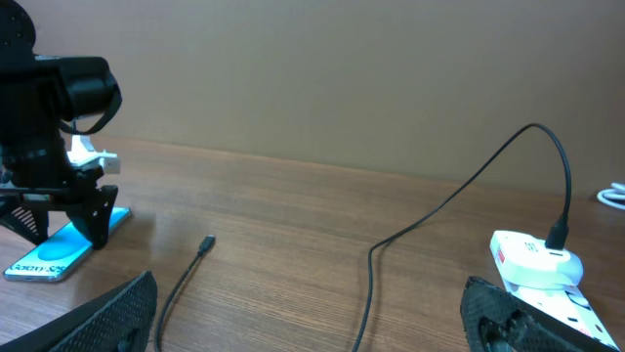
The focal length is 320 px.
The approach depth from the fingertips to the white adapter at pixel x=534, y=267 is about 6.7 inches.
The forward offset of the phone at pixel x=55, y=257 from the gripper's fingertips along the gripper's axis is 8.7 inches.
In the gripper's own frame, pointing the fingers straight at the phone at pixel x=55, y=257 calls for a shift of 11.8 inches left and 6.7 inches down.
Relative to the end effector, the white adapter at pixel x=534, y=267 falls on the right.
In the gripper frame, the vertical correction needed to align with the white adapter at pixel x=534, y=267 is 5.4 inches down.
